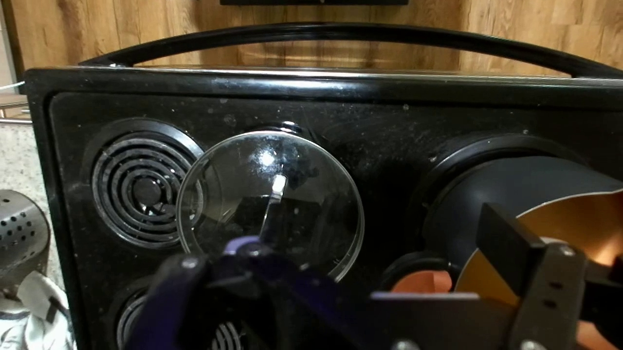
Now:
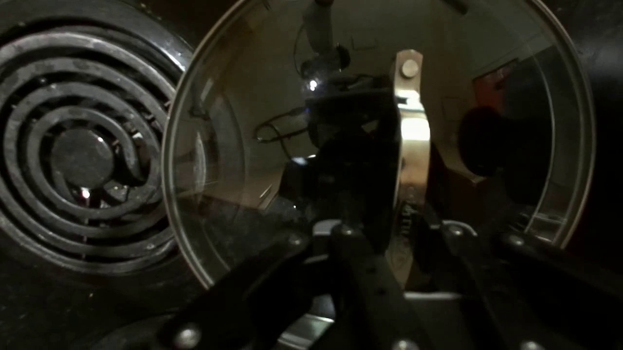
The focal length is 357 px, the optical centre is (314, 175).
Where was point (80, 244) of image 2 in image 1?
[136, 230]
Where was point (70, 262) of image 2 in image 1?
[129, 238]
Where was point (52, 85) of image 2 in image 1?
[140, 159]
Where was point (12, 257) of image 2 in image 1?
[101, 231]
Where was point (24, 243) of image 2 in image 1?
[110, 225]
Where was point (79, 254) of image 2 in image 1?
[135, 235]
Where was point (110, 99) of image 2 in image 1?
[164, 169]
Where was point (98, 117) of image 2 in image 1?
[157, 175]
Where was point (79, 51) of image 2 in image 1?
[155, 148]
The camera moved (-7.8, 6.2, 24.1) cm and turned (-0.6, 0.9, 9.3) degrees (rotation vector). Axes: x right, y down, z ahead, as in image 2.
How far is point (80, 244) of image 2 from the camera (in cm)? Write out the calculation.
Same point in image 1: (136, 230)
Lens distortion: small
Without the rotation = (136, 230) rotated by (0.6, -0.9, -9.3) degrees = (140, 255)
Parallax in x = 140 - 80 = 60 px
Pixels from centre = 140 - 314 = -174 px
Depth = (focal length × move right - pixels from centre × move ahead) / parallax = (357 × (-7.8) - (-174) × 24.1) / 60 = (-2784.6 - (-4193.4)) / 60 = 1408.8 / 60 = 23.5 cm
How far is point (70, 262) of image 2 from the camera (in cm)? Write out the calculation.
Same point in image 1: (129, 238)
Lens distortion: small
Without the rotation = (129, 238) rotated by (0.6, -0.9, -9.3) degrees = (135, 264)
Parallax in x = 135 - 70 = 65 px
Pixels from centre = 135 - 314 = -179 px
Depth = (focal length × move right - pixels from centre × move ahead) / parallax = (357 × (-7.8) - (-179) × 24.1) / 65 = (-2784.6 - (-4313.9)) / 65 = 1529.3 / 65 = 23.5 cm
